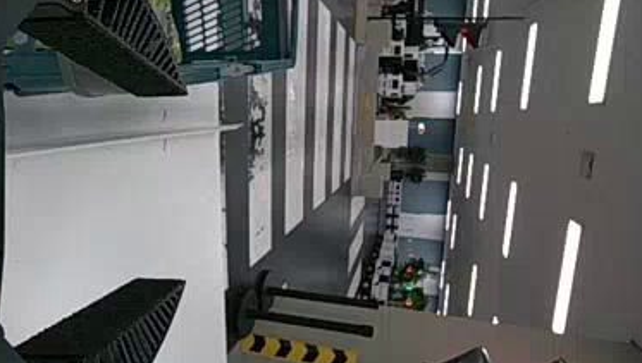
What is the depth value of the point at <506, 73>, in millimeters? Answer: 7134 millimeters.
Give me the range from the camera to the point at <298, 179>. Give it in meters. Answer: It's 3.603 meters away.
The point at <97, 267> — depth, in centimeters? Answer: The point at <97, 267> sits about 38.5 centimeters away.
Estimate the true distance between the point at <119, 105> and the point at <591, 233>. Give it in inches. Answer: They're about 158.8 inches apart.
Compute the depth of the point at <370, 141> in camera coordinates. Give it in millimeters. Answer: 7658 millimeters, roughly.
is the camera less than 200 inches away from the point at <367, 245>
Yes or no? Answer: no
